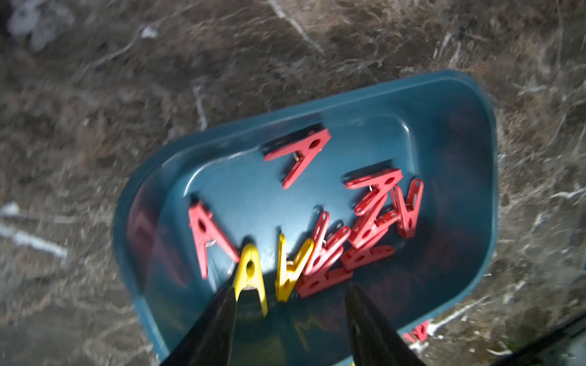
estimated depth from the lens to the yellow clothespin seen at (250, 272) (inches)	6.6
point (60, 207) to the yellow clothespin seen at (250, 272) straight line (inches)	5.5
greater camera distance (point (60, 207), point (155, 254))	point (60, 207)
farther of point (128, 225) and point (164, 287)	point (164, 287)
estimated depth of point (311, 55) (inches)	6.7
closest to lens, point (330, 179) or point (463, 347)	point (330, 179)
